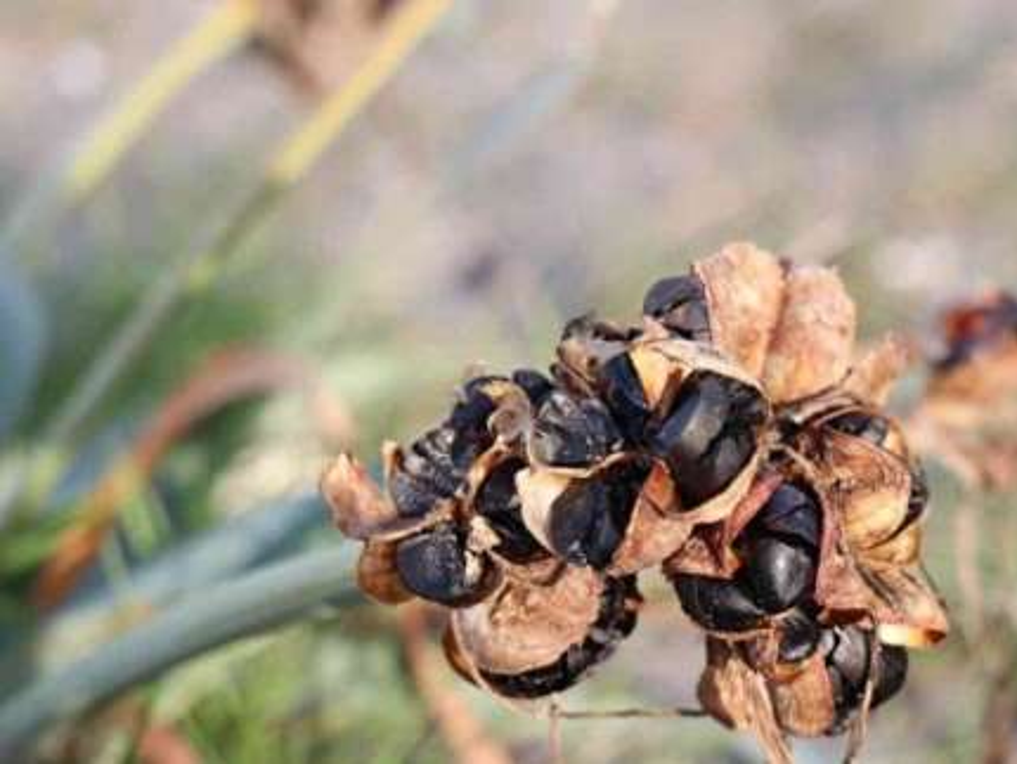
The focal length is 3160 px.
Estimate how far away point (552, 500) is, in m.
0.38
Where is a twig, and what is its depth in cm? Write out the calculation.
Position in the image: (632, 713)
Edges: (556, 715), (705, 713)
Apparent size = √((705 - 556)² + (715 - 713)²) = 149 px
Actual size ≈ 2.0 cm
Depth = focal length × actual size / apparent size = 3160 × 2.0 / 149 = 42.4 cm
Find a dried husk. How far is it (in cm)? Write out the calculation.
Position in the image: (876, 592)
Edges: (821, 554), (942, 637)
Apparent size = √((942 - 821)² + (637 - 554)²) = 147 px
Actual size ≈ 1.8 cm
Depth = focal length × actual size / apparent size = 3160 × 1.8 / 147 = 38.7 cm
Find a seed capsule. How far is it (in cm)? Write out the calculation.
Position in the image: (542, 632)
Edges: (450, 663), (639, 601)
Apparent size = √((639 - 450)² + (663 - 601)²) = 199 px
Actual size ≈ 2.5 cm
Depth = focal length × actual size / apparent size = 3160 × 2.5 / 199 = 39.7 cm
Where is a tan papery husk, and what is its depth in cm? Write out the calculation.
Position in the image: (528, 620)
Edges: (462, 649), (601, 590)
Apparent size = √((601 - 462)² + (649 - 590)²) = 151 px
Actual size ≈ 1.9 cm
Depth = focal length × actual size / apparent size = 3160 × 1.9 / 151 = 39.8 cm
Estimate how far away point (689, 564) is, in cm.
38.5
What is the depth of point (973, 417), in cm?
52.6
